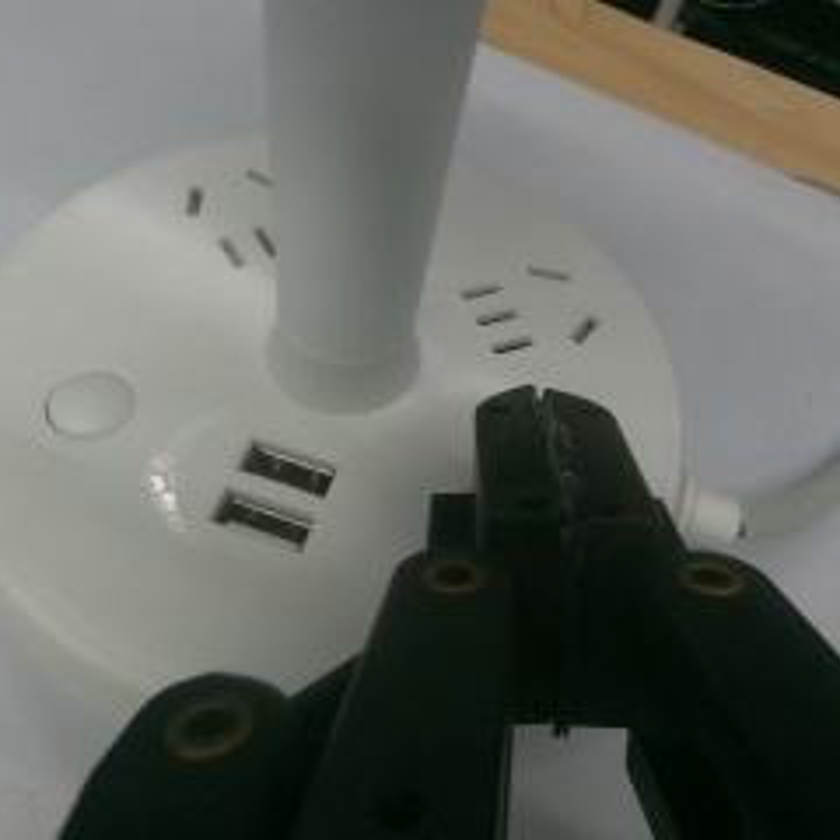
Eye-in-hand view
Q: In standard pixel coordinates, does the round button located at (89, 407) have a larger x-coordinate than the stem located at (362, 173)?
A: No.
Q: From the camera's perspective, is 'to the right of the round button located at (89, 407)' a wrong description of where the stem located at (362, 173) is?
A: No.
